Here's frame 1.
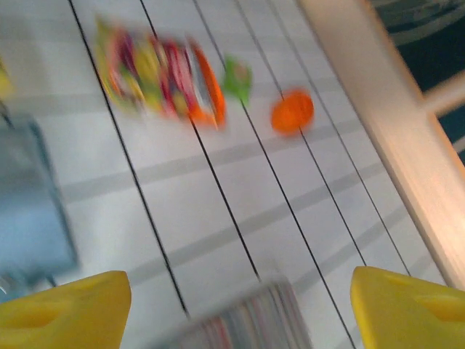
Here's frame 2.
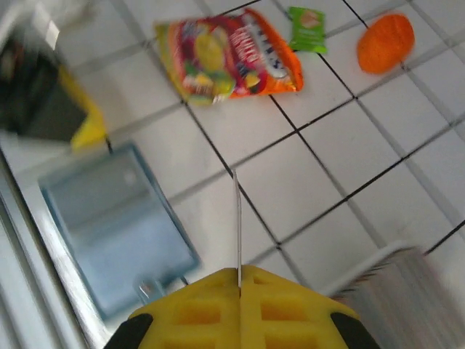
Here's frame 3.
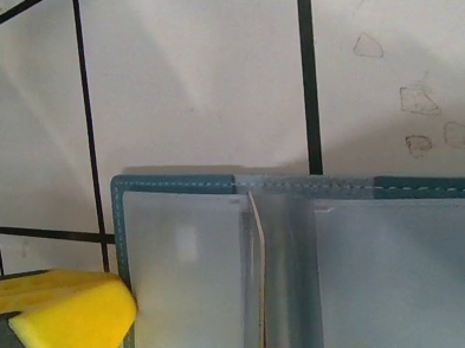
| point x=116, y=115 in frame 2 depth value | 0.330 metres |
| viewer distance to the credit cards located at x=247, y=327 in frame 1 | 0.263 metres |
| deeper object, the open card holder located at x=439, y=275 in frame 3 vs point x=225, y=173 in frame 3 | point x=225, y=173 in frame 3 |
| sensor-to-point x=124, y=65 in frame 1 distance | 0.314 metres |
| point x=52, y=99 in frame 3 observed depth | 0.201 metres |
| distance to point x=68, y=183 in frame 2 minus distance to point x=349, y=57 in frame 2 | -0.103 metres |
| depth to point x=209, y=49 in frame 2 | 0.321 metres |
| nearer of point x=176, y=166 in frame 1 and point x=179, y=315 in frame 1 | point x=179, y=315 in frame 1 |
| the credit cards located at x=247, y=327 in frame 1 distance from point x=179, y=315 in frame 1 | 0.073 metres |
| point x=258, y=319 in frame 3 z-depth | 0.127 metres |
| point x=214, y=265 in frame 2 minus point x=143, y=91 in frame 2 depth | -0.054 metres |
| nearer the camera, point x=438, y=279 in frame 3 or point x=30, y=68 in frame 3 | point x=438, y=279 in frame 3 |
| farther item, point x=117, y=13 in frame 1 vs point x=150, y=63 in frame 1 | point x=117, y=13 in frame 1 |
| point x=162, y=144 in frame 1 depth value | 0.352 metres |
